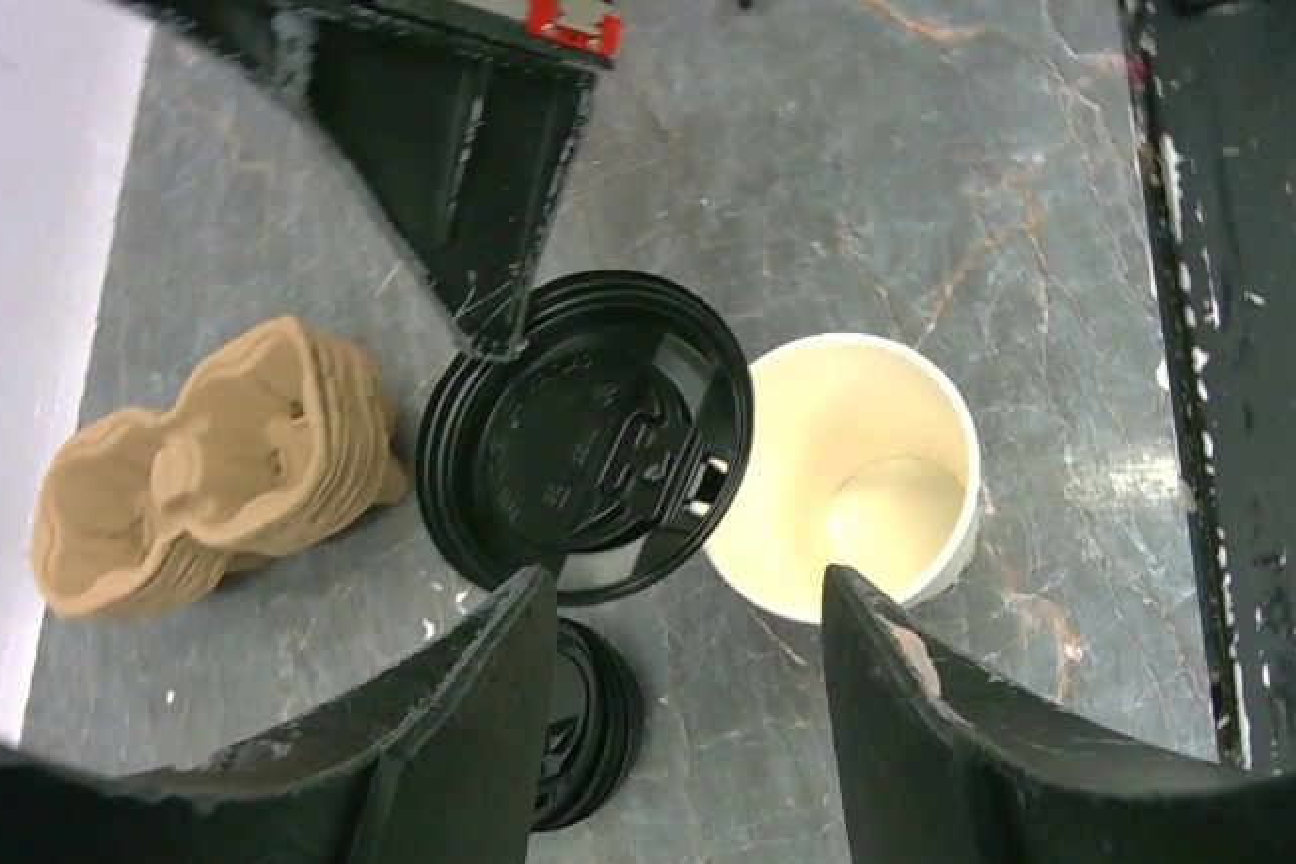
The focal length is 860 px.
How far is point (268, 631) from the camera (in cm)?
49.5
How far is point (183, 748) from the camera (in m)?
0.505
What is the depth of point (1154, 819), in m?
0.042
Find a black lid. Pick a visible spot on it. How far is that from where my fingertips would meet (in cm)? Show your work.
Where the fingertips would meet: at (685, 585), depth ≈ 14.9 cm
Black lid: at (581, 454), depth ≈ 22.8 cm
Ahead = object depth - fingertip depth = 22.8 - 14.9 = 7.9 cm
Right of the fingertips ≈ -2.9 cm
Down from the fingertips ≈ -2.5 cm
Total distance = √(ahead² + right² + down²) = √(7.9² + (-2.9)² + (-2.5)²) = 8.8 cm
